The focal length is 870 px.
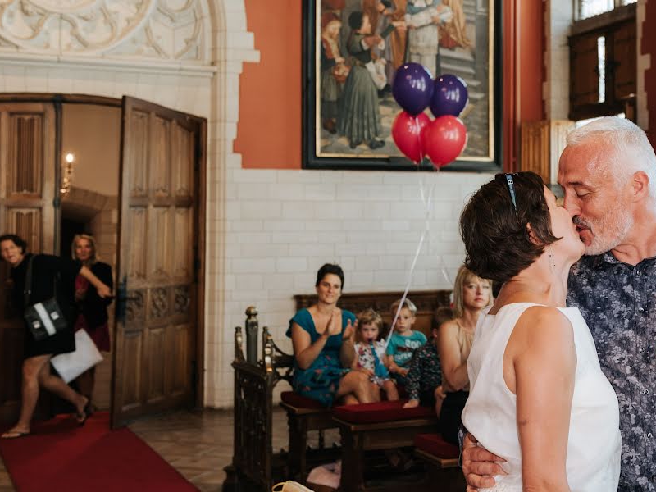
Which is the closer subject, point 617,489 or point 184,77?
point 617,489

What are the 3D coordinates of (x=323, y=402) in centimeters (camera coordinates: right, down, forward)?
(-3, 107, 597)

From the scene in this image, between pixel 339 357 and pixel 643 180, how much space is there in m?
3.99

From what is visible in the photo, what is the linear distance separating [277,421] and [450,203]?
324 cm

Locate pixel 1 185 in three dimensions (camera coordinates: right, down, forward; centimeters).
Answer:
(-316, -58, 841)

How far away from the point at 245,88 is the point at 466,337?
200 inches

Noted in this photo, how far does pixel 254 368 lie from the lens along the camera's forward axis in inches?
219

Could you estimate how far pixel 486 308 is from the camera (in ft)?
7.45

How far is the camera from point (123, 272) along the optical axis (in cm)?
809

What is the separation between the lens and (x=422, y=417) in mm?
5274

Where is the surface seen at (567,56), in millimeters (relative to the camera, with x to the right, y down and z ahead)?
(2832, -2241, 10231)

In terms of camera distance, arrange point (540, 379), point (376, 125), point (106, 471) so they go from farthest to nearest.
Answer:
1. point (376, 125)
2. point (106, 471)
3. point (540, 379)

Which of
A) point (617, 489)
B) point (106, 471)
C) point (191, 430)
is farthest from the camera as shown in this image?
point (191, 430)

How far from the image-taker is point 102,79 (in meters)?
8.73

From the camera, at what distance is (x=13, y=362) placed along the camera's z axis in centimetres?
847

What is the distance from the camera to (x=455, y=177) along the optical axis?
9873mm

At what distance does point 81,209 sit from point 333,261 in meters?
4.37

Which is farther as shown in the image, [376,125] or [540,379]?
[376,125]

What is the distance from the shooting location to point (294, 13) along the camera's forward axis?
9.30m

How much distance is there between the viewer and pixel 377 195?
9559 millimetres

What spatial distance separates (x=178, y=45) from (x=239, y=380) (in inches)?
177

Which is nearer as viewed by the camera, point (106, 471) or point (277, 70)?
point (106, 471)

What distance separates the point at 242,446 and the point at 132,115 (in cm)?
371
